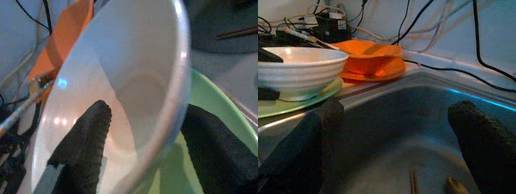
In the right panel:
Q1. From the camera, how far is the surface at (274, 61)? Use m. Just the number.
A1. 0.200

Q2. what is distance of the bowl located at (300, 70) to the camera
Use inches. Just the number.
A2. 7.7

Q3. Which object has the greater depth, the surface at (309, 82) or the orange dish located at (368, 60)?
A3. orange dish located at (368, 60)

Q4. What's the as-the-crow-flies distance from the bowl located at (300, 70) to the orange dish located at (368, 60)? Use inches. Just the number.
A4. 6.9

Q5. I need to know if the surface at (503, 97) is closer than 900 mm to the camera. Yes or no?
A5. yes

